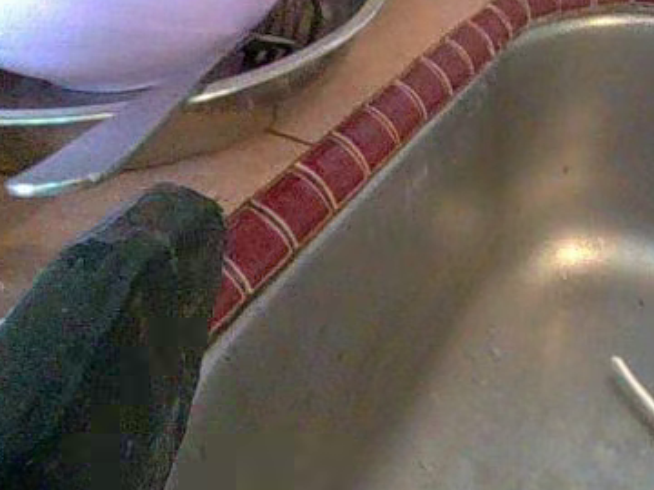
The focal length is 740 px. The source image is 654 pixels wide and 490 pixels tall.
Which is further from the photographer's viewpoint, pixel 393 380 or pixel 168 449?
pixel 393 380

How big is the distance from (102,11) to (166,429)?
14.5 cm

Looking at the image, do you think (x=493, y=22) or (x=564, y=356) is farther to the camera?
(x=564, y=356)

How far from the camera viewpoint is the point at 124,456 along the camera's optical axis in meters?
0.074

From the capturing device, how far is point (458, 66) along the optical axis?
27.0cm

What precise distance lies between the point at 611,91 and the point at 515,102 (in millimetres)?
53

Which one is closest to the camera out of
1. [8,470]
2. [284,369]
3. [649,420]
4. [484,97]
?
[8,470]

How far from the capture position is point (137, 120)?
0.162m

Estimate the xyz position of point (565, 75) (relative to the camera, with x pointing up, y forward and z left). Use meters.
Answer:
(0.074, 0.308, -0.105)

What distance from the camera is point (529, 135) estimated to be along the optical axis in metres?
0.311

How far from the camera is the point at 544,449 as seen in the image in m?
0.309

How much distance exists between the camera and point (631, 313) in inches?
14.11

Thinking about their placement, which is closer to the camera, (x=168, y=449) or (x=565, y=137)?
(x=168, y=449)

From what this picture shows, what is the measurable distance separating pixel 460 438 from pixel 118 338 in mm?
253

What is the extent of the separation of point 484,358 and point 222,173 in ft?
0.550

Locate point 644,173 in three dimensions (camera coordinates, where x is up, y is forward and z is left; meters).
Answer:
(0.034, 0.337, -0.153)

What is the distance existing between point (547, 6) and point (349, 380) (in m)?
0.183

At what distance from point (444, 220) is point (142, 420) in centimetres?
21.2

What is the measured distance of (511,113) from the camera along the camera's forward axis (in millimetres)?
298

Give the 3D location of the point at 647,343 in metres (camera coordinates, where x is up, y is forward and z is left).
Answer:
(-0.049, 0.347, -0.156)

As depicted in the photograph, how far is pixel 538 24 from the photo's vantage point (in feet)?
0.981

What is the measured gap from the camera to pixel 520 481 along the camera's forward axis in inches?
11.72

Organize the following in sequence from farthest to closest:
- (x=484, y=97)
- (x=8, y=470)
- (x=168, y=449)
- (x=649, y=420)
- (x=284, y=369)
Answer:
(x=649, y=420) → (x=484, y=97) → (x=284, y=369) → (x=168, y=449) → (x=8, y=470)
